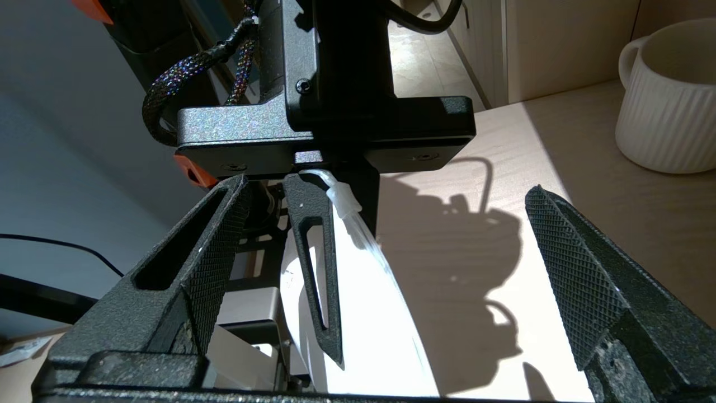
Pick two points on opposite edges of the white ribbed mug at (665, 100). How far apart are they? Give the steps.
Physical span ≈ 12.4 cm
Opposite edges: (665, 27), (665, 173)
Apparent span = 173 - 27 = 146 px
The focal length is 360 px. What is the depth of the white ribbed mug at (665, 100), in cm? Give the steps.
Distance from the camera = focal length * physical span / apparent span = 360 * 12.4 / 146 = 30.6 cm
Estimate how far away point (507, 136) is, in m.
0.41
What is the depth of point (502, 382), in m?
0.26
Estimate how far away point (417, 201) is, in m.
0.40
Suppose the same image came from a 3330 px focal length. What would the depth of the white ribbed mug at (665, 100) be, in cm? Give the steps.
Distance from the camera = focal length * physical span / apparent span = 3330 * 12.4 / 146 = 282.8 cm
